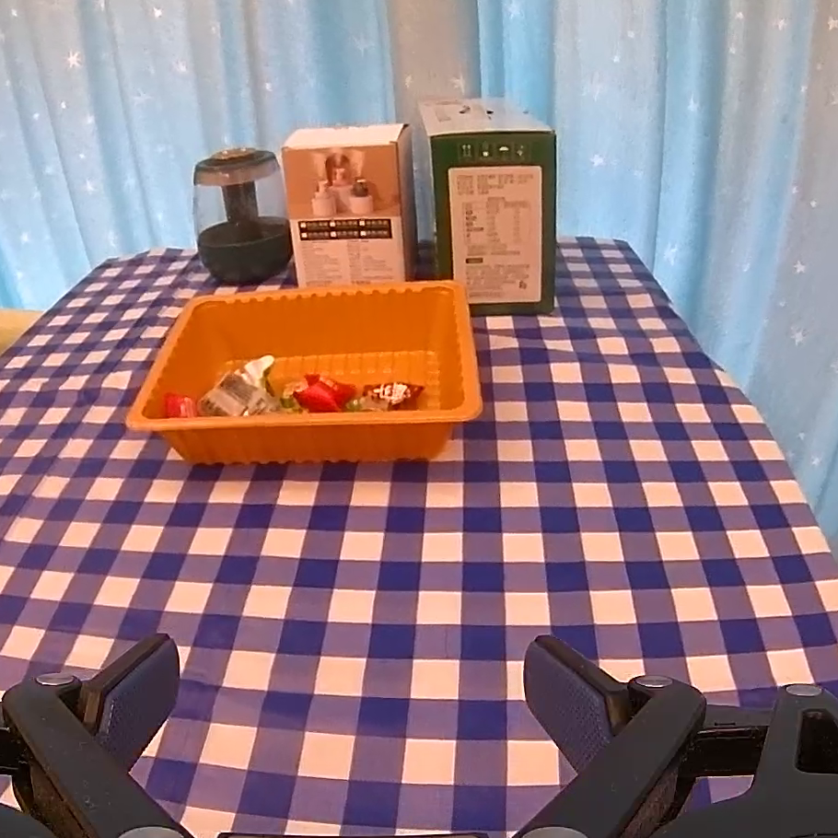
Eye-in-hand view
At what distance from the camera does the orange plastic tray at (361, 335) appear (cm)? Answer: about 66.5 cm
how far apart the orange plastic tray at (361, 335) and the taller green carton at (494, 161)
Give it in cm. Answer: about 22.1 cm
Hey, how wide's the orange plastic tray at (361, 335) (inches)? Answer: about 10.8 in
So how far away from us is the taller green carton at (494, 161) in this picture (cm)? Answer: about 61.9 cm
